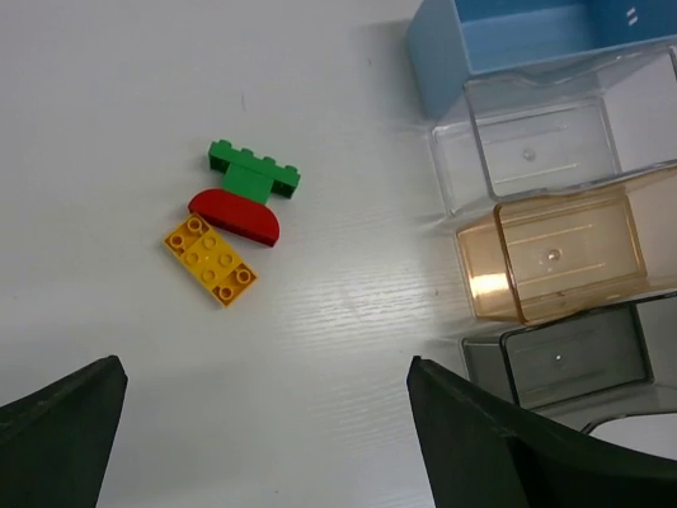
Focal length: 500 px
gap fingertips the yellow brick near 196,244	20.5 cm
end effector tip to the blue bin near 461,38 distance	27.2 cm
